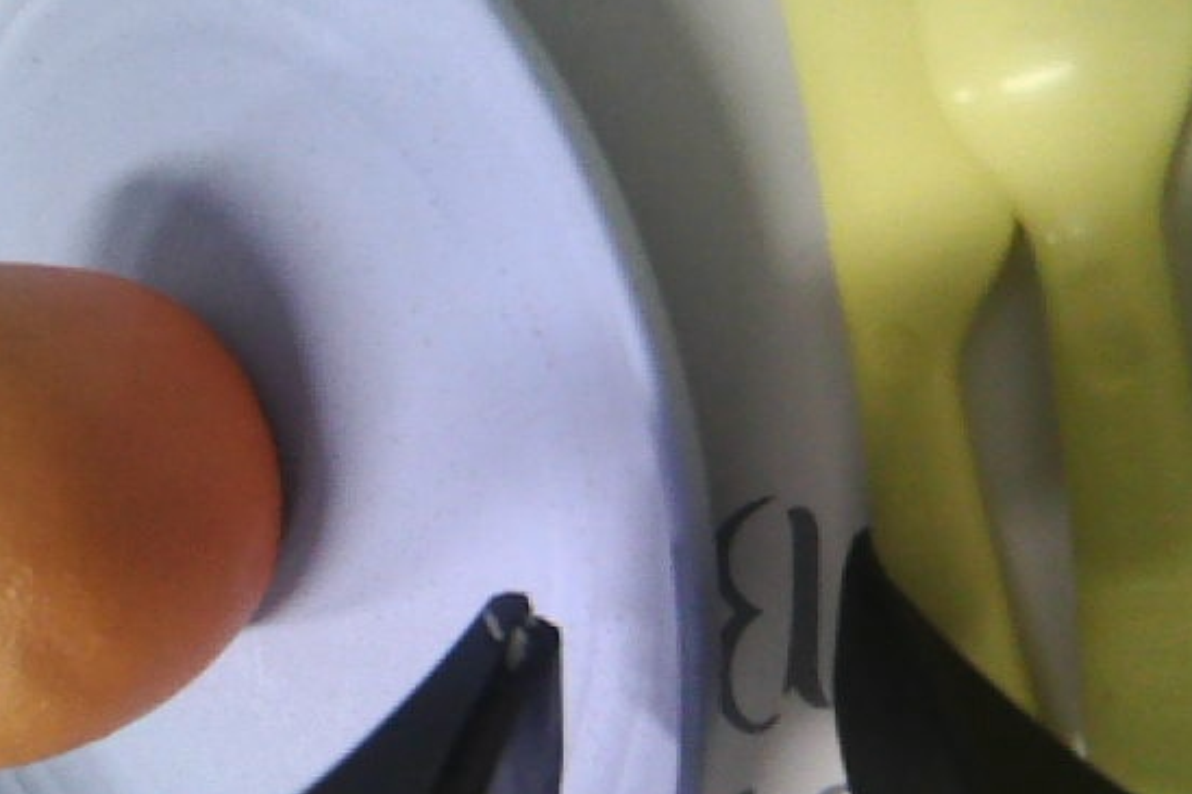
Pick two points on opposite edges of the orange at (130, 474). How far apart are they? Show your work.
Physical span ≈ 6.0 cm
Edges: (130, 281), (130, 721)
Apparent span = 721 - 281 = 440 px
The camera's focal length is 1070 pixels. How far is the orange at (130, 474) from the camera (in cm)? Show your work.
Depth = focal length * physical span / apparent span = 1070 * 6.0 / 440 = 14.6 cm
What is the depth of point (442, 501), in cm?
15.5
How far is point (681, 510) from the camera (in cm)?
13.5
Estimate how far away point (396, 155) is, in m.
0.15
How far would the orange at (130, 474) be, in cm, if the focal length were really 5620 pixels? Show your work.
Depth = focal length * physical span / apparent span = 5620 * 6.0 / 440 = 76.6 cm
